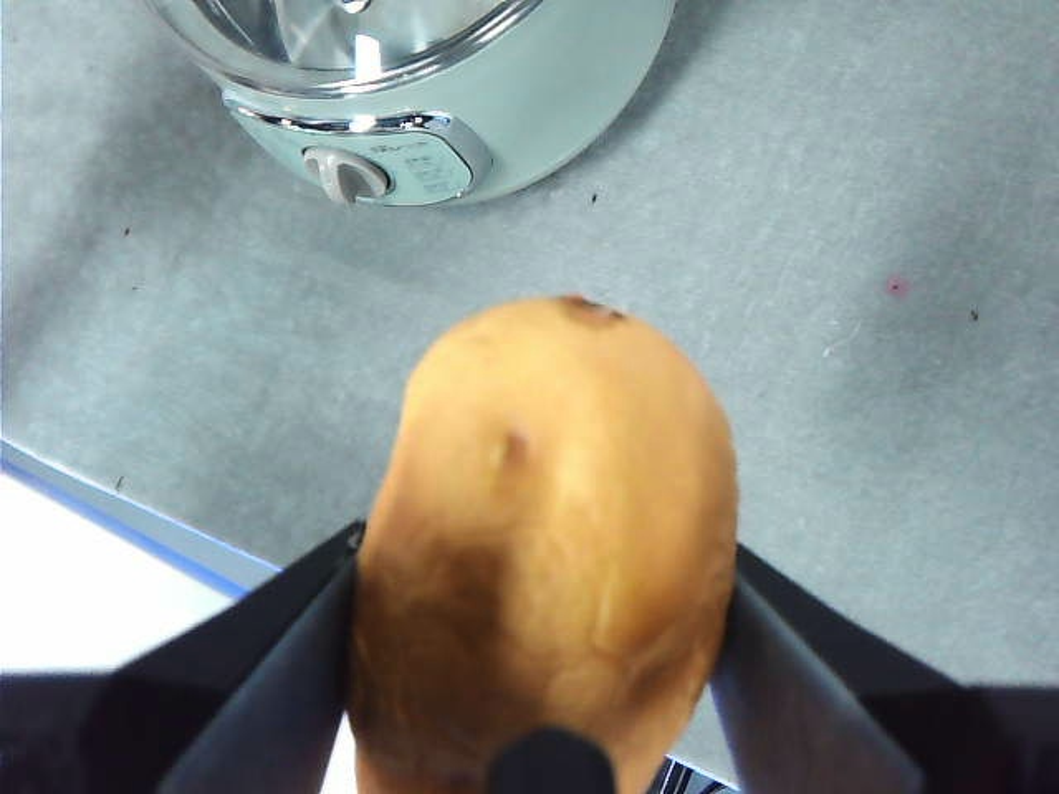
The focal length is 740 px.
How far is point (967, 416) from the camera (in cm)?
35.6
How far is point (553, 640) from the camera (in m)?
0.09
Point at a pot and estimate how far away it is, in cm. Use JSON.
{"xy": [497, 98], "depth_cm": 32.0}
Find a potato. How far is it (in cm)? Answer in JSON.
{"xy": [546, 546], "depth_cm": 8.6}
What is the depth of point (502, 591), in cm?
8.7
